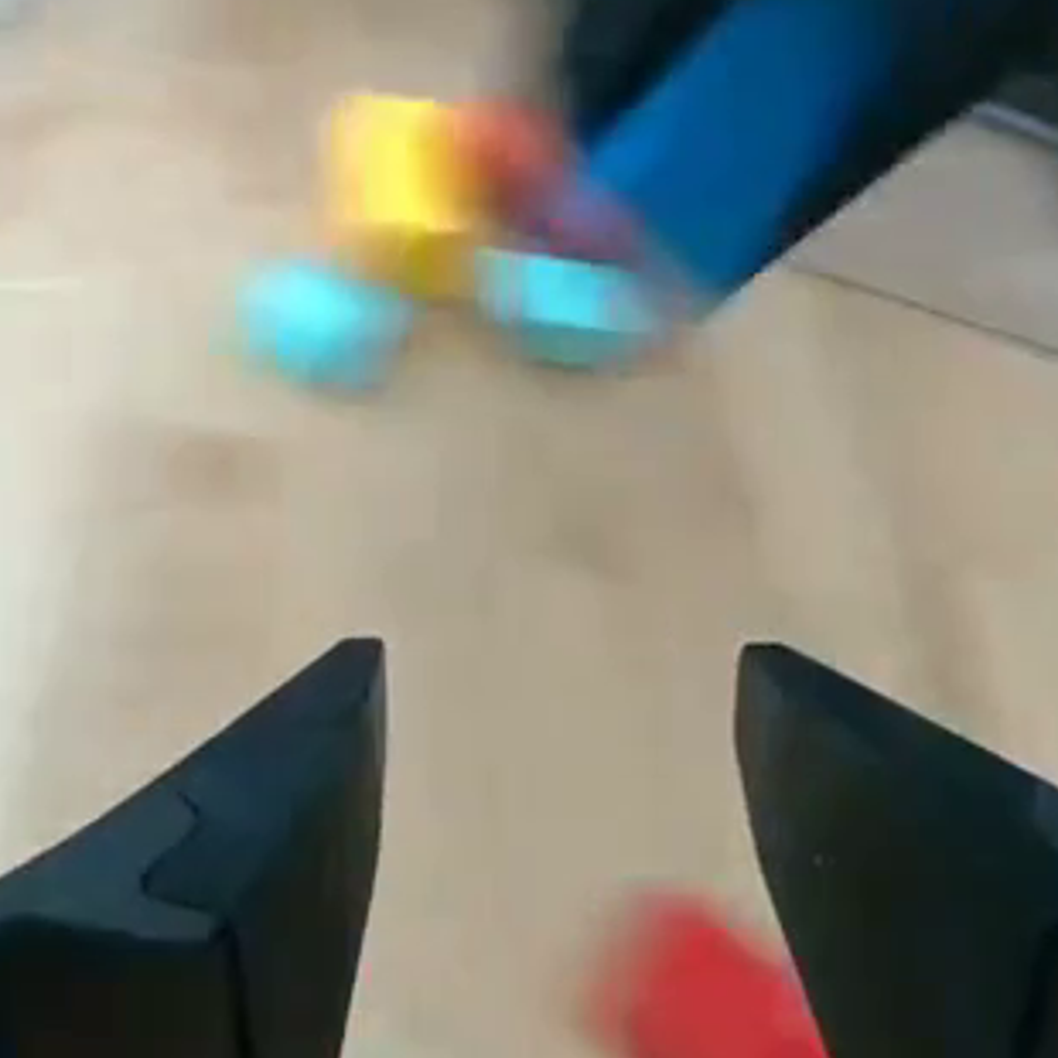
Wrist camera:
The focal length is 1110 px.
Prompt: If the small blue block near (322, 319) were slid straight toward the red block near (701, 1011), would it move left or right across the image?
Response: right

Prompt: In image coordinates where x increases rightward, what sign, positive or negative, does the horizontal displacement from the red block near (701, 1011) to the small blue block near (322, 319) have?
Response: negative

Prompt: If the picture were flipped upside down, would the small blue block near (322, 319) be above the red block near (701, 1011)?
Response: no

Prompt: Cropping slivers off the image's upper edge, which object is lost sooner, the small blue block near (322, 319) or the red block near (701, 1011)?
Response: the small blue block

